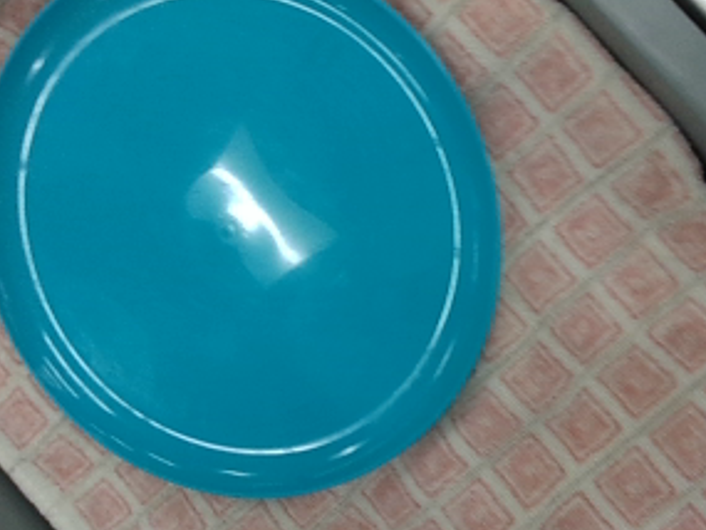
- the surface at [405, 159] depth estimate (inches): 9.2
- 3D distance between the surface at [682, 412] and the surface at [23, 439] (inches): 9.0
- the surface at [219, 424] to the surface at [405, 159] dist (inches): 4.3
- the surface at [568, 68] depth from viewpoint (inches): 8.6
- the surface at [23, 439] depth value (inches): 11.2
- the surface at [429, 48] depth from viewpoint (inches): 8.7
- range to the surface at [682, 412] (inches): 8.9
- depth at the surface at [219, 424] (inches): 10.3
